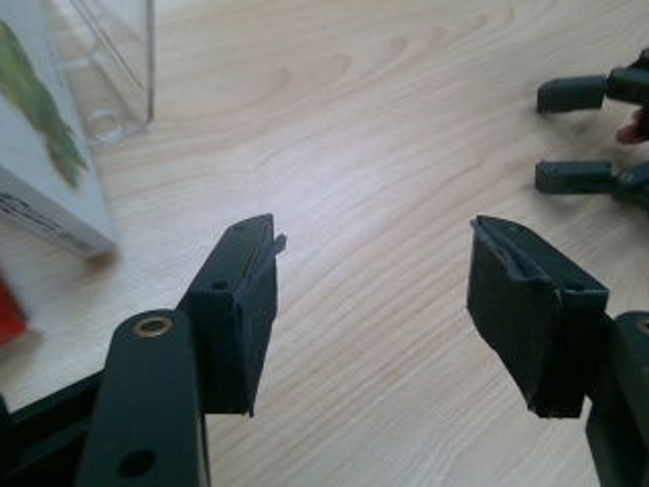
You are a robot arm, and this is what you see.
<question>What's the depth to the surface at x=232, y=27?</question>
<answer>I'd estimate 24.6 cm.</answer>
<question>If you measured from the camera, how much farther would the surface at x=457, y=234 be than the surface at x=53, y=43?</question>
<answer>4.9 cm farther.</answer>
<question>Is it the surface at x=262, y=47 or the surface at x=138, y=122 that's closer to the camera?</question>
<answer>Closer: the surface at x=138, y=122</answer>
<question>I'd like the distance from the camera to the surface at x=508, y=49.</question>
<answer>It's 32.3 cm away.</answer>
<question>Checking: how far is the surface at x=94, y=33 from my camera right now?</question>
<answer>Estimated at 21.6 cm.</answer>
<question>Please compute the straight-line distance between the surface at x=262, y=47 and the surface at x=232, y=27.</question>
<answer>2.0 cm or so.</answer>
